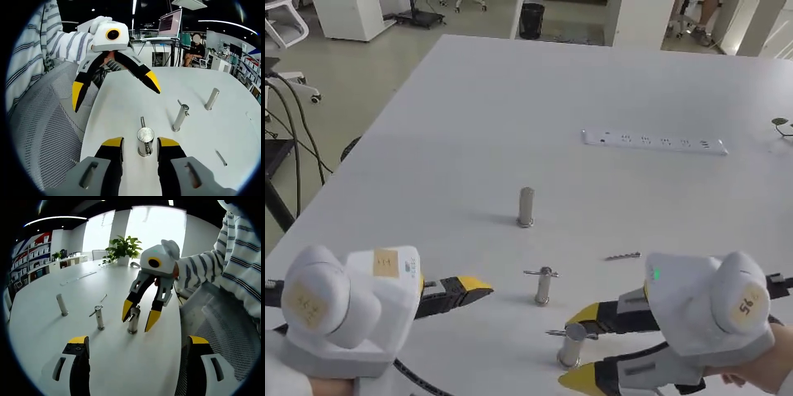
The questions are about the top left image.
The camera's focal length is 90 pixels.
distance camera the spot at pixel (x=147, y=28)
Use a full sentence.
From where the picture was taken, the spot at pixel (x=147, y=28) is about 377.0 centimetres away.
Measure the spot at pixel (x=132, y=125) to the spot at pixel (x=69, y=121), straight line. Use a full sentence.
Measured in 3D, the distance from the spot at pixel (x=132, y=125) to the spot at pixel (x=69, y=121) is 16.0 centimetres.
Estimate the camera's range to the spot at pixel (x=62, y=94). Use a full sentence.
The spot at pixel (x=62, y=94) has a depth from the camera of 16.8 centimetres.
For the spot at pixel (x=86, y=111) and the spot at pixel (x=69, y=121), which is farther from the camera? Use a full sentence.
Seen from the camera, of the spot at pixel (x=86, y=111) and the spot at pixel (x=69, y=121) the further one is the spot at pixel (x=86, y=111).
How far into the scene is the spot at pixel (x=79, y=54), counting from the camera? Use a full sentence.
The z-distance from the camera to the spot at pixel (x=79, y=54) is 19.4 centimetres.
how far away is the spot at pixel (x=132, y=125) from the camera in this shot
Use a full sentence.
From the lens, the spot at pixel (x=132, y=125) is about 17.4 centimetres away.
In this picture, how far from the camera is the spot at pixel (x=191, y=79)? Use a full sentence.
The z-distance from the camera to the spot at pixel (x=191, y=79) is 31.6 centimetres.
